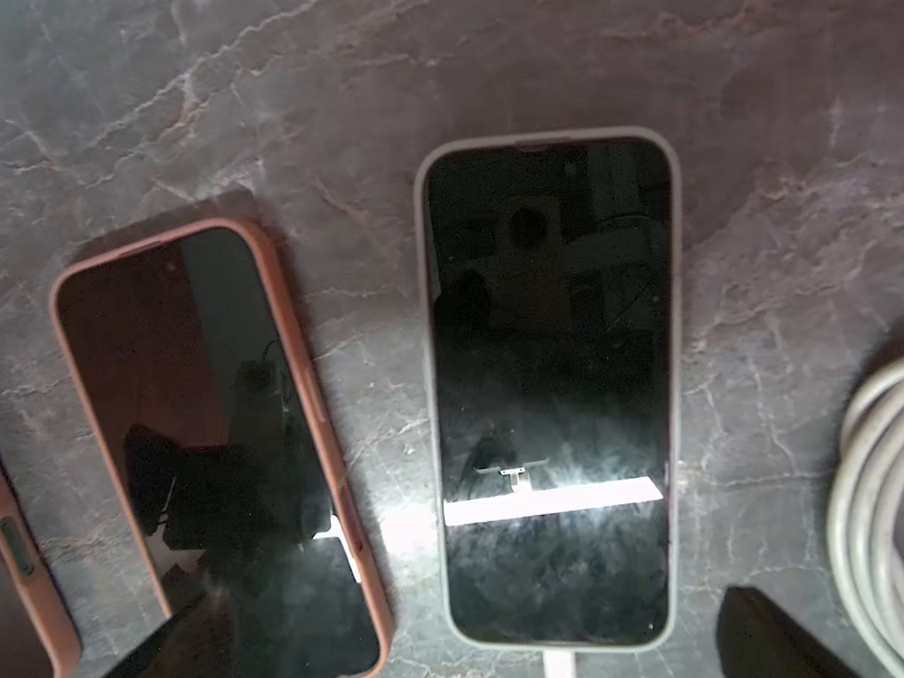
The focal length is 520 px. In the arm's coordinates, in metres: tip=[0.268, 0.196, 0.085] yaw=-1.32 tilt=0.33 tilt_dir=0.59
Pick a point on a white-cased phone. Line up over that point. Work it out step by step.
White-cased phone: at (551, 387)
Going straight down, the gripper lands at: (495, 469)
Offset right in the image ≈ 0.016 m
Offset up in the image ≈ 0.025 m
Image right, in the arm's axes = (cos(yaw), sin(yaw)) = (cos(-1.32), sin(-1.32)) = (0.248, -0.969)
Image up, in the arm's axes = (-sin(yaw), cos(yaw)) = (0.969, 0.248)
Move = offset right × image right + offset up × image up = 0.016 × (0.248, -0.969) + 0.025 × (0.969, 0.248) = (0.028, -0.009) m
New position = tip + move = (0.268, 0.196) + (0.028, -0.009) = (0.296, 0.187) m
Length of the move = √(0.028² + (-0.009)²) = 0.029 m
Lined up already (within 0.02 m)? 0.029 ≥ 0.02, so no
